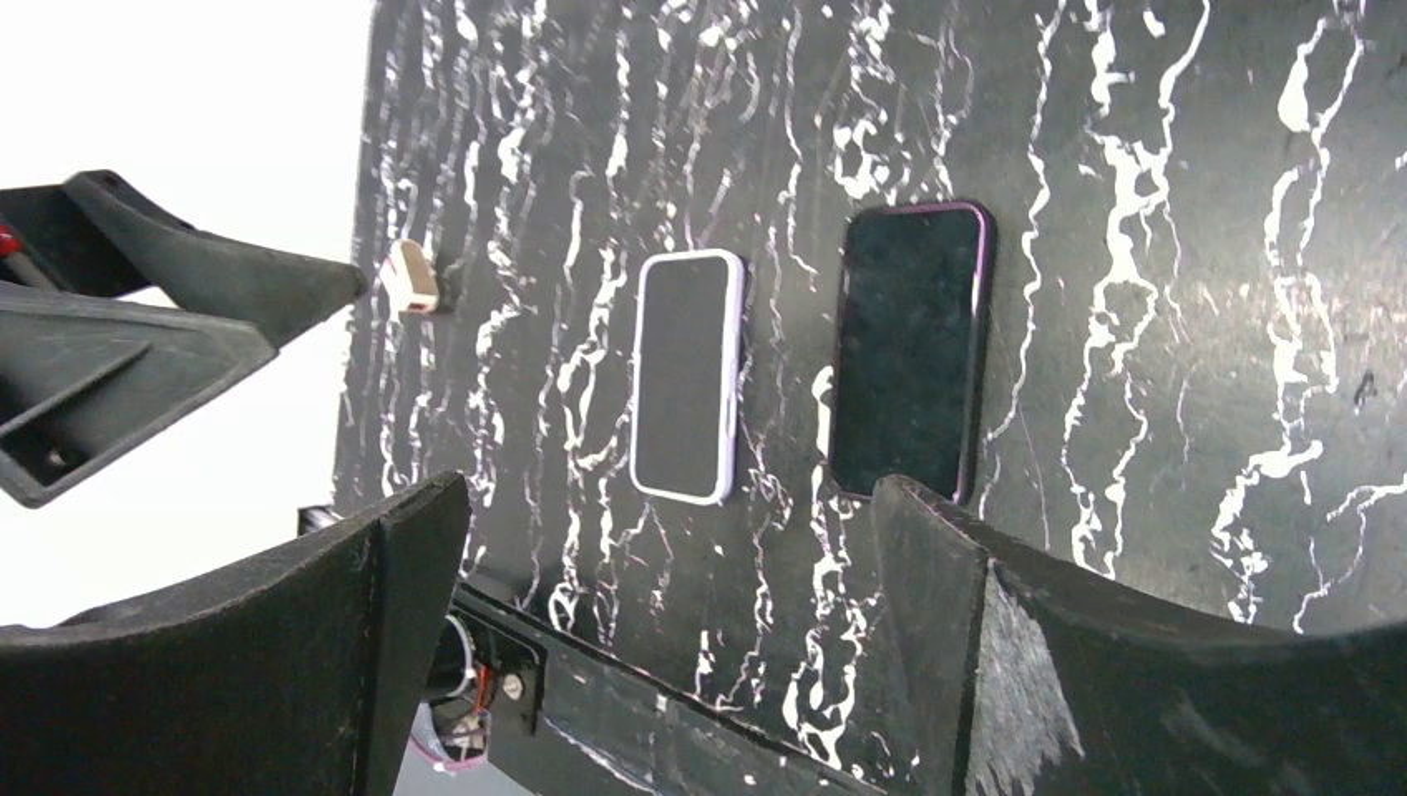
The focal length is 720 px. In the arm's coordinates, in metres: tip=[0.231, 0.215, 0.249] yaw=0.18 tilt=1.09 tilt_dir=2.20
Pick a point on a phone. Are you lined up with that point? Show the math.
Phone: pixel (921, 247)
Where the gripper would land, going straight down: (1014, 461)
Error right in the image ~ -0.037 m
Error up in the image ~ 0.104 m
Image right, in the arm's axes = (cos(yaw), sin(yaw)) = (cos(0.18), sin(0.18)) = (0.984, 0.179)
Image up, in the arm's axes = (-sin(yaw), cos(yaw)) = (-0.179, 0.984)
Move = error right * image right + error up * image up = -0.037 * (0.984, 0.179) + 0.104 * (-0.179, 0.984) = (-0.055, 0.096) m
New position = tip + move = (0.231, 0.215) + (-0.055, 0.096) = (0.176, 0.311) m
Length of the move = sqrt((-0.055)**2 + 0.096**2) = 0.111 m
Lined up (within 0.02 m)? 0.111 >= 0.02, so no
